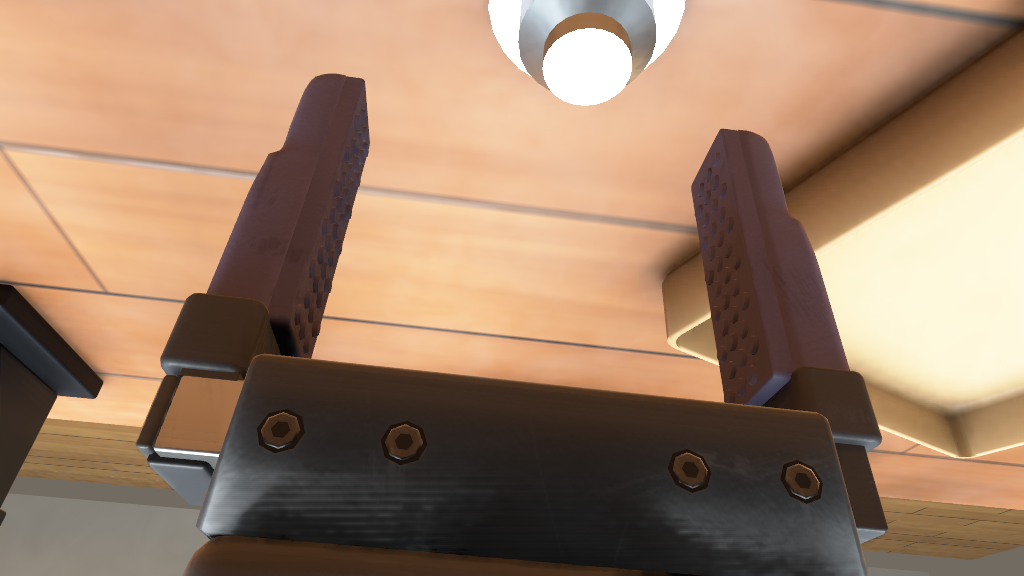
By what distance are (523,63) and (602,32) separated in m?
0.025

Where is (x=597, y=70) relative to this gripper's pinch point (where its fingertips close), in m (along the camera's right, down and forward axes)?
(0.014, -0.018, 0.013)

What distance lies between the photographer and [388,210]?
224 millimetres

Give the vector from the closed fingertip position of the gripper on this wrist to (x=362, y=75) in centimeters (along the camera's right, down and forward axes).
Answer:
(-4.8, -3.0, 5.1)

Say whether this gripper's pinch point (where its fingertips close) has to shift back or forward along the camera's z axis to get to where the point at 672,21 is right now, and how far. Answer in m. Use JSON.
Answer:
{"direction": "forward", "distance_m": 0.028}

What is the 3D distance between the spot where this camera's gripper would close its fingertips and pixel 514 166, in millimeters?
77

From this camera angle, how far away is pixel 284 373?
0.227ft

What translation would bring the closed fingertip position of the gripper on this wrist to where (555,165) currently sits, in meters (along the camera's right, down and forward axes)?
(0.009, -0.009, 0.075)

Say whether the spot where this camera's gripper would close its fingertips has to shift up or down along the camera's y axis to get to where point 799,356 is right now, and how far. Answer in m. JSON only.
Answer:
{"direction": "down", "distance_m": 0.041}

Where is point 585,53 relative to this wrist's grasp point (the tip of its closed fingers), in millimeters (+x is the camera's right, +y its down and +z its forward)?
(10, -20, 10)

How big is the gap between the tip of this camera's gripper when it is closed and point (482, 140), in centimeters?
7.2

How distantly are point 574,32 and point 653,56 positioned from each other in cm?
3.9

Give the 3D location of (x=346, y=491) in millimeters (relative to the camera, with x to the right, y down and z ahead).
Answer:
(-17, 21, 63)

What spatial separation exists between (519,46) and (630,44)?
0.085ft

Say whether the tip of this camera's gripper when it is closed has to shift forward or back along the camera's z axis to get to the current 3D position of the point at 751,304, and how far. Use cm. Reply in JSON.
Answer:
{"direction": "back", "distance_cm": 2.7}

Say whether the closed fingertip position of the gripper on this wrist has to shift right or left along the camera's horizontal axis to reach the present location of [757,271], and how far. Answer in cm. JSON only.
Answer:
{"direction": "right", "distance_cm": 3.4}

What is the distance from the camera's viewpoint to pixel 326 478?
63mm

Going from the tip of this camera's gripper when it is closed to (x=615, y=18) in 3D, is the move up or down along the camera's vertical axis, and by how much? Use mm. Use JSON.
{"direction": "up", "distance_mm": 28}

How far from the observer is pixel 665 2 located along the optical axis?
0.494ft

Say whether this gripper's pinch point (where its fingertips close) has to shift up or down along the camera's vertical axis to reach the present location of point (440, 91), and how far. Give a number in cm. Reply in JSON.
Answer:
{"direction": "up", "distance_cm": 2.6}
